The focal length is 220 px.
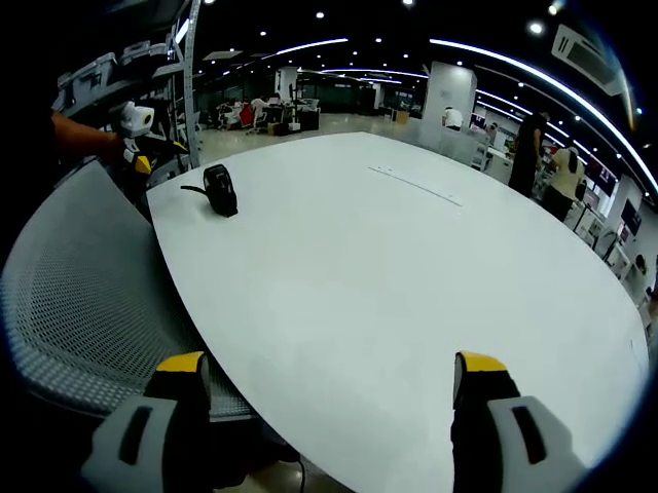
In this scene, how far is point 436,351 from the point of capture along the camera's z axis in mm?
203

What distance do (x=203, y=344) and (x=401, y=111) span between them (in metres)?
6.81

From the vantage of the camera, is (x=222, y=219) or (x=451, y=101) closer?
(x=222, y=219)

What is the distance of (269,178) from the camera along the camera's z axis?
0.52 metres

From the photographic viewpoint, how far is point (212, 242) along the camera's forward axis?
317 millimetres

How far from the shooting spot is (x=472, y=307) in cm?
24.9

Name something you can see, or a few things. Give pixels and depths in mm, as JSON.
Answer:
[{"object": "tape measure", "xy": [221, 189], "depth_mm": 354}]

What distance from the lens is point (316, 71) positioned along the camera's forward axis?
14.917ft

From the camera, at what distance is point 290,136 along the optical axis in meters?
3.97

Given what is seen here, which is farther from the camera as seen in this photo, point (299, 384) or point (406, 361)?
point (406, 361)

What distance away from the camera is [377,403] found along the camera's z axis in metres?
0.16

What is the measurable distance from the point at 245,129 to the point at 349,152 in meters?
5.14

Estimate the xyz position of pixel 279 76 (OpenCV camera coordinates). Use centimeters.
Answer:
(-145.4, -492.6, 435.8)

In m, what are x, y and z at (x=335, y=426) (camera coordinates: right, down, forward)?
(0.003, 0.150, 0.146)

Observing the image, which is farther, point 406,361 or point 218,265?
point 218,265

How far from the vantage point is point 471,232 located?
1.288 ft

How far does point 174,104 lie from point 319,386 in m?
1.81

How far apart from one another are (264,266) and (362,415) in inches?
8.62
